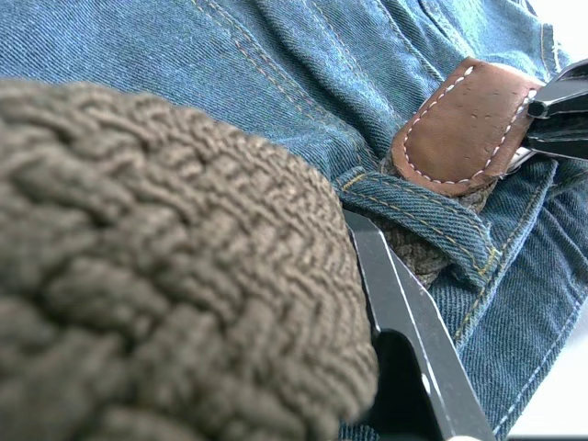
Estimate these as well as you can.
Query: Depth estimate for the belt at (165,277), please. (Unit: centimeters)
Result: 4.4
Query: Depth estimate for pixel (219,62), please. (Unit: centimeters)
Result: 11.9
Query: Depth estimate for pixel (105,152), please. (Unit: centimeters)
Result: 4.5
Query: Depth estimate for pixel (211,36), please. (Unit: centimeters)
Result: 12.1
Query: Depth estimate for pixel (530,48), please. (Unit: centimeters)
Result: 24.5
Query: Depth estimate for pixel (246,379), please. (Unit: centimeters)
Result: 4.5
